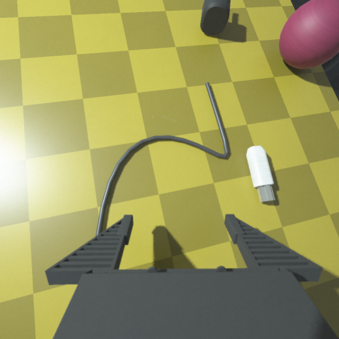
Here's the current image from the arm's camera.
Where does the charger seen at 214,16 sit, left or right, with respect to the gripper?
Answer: right
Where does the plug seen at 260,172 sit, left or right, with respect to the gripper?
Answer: right
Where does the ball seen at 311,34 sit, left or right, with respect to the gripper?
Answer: right
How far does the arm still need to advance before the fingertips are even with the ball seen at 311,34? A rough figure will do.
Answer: ~4 in
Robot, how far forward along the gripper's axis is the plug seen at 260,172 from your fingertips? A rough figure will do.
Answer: ~2 in
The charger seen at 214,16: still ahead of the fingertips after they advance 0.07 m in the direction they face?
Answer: yep
